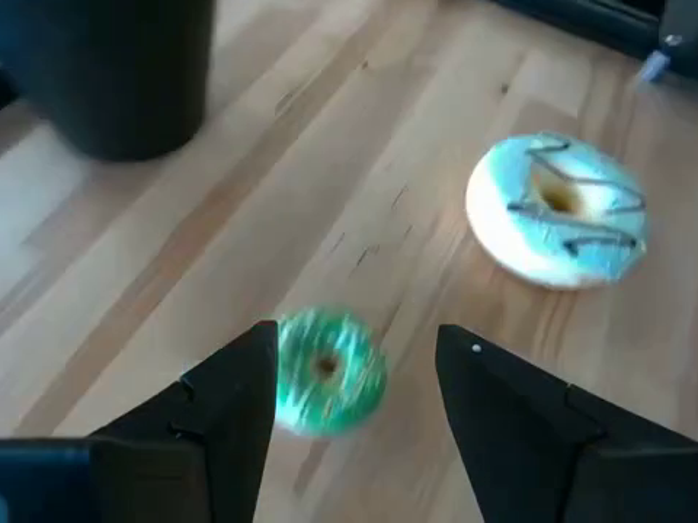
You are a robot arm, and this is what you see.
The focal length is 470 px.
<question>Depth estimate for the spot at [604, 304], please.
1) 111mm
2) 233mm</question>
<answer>2) 233mm</answer>
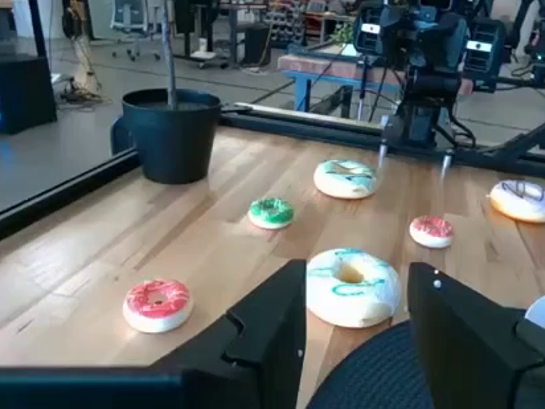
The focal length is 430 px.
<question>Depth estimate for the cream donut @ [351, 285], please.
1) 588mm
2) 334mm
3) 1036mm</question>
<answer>2) 334mm</answer>
